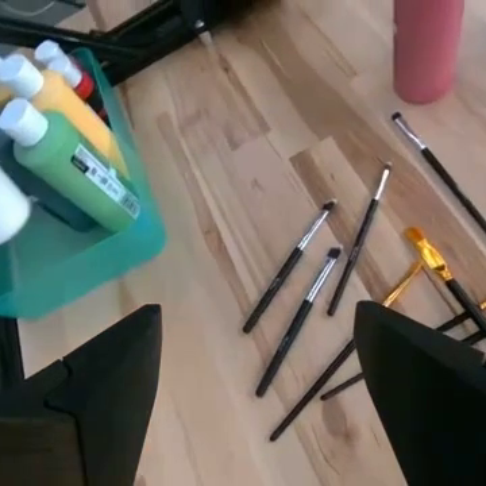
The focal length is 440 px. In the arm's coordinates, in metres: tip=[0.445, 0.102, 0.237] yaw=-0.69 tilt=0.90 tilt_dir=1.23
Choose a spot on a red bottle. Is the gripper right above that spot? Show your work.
Red bottle: at (427, 19)
Going straight down, the gripper lands at: (375, 409)
Error right in the picture ~ 0.082 m
Error up in the picture ~ 0.252 m
Picture right, in the arm's axes = (cos(yaw), sin(yaw)) = (cos(-0.69), sin(-0.69)) = (0.771, -0.637)
Picture up, in the arm's axes = (-sin(yaw), cos(yaw)) = (0.637, 0.771)
Move = error right * picture right + error up * picture up = 0.082 * (0.771, -0.637) + 0.252 * (0.637, 0.771) = (0.224, 0.142) m
Goal = tip + move = (0.445, 0.102) + (0.224, 0.142) = (0.669, 0.244) m
Length of the move = sqrt(0.224**2 + 0.142**2) = 0.265 m
Lined up (within 0.02 m)? 0.265 >= 0.02, so no
